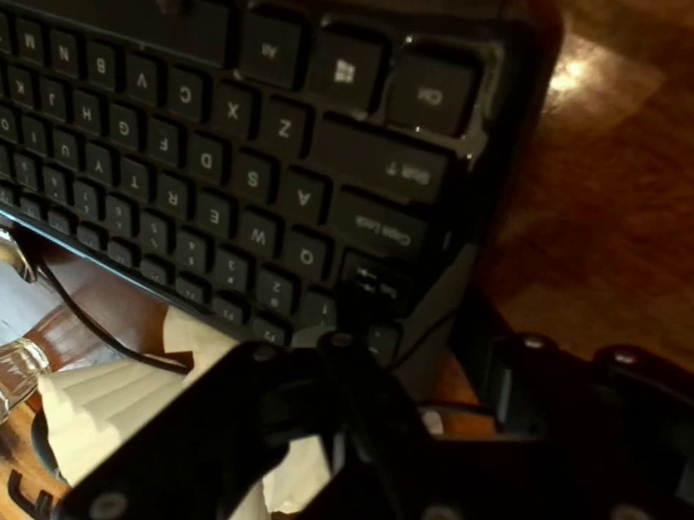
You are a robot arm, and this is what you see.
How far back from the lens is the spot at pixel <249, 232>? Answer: The camera is separated from the spot at pixel <249, 232> by 17.0 centimetres.
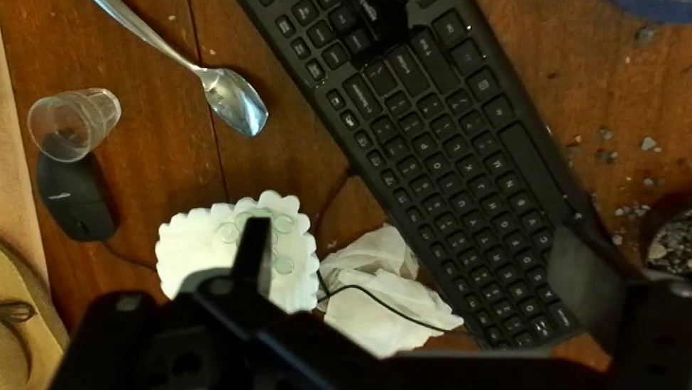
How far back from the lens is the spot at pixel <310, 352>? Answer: The camera is separated from the spot at pixel <310, 352> by 8.8 centimetres.
